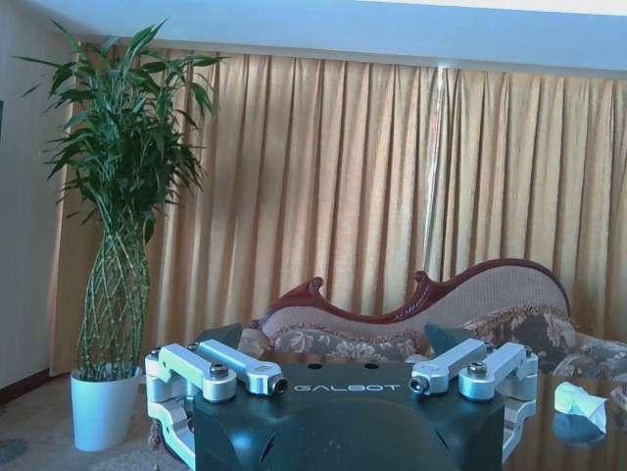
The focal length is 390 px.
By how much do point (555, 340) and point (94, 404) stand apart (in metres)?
2.189

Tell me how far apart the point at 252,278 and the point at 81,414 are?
122.4 centimetres

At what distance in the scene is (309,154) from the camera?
2.653 metres

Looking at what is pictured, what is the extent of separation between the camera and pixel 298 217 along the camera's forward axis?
2.647m

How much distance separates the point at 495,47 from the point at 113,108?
211.6 centimetres

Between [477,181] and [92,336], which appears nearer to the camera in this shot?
[92,336]

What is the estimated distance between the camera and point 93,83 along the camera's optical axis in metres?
1.889

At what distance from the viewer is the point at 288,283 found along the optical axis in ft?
8.640

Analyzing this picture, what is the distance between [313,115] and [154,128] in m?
1.123

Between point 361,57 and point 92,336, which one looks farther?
point 361,57

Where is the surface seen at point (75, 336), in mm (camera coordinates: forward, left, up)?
(2581, 1611, -643)

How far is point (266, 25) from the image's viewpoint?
7.085 feet

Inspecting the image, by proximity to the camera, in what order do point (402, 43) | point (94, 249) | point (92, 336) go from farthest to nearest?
point (94, 249)
point (402, 43)
point (92, 336)

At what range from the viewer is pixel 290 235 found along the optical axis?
8.703 feet

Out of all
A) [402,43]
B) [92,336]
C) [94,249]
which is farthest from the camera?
[94,249]

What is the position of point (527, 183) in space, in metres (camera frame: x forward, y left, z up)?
(2.641, -1.468, 0.398)

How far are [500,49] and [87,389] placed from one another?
286.1 cm

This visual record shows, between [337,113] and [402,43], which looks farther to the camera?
[337,113]

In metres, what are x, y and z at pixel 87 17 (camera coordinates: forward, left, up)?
(2.229, 1.324, 1.302)

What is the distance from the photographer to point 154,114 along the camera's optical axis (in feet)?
7.023

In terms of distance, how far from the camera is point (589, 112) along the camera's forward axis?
2.645 m

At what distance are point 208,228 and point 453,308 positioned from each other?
5.414ft

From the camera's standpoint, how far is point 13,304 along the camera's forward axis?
7.539ft
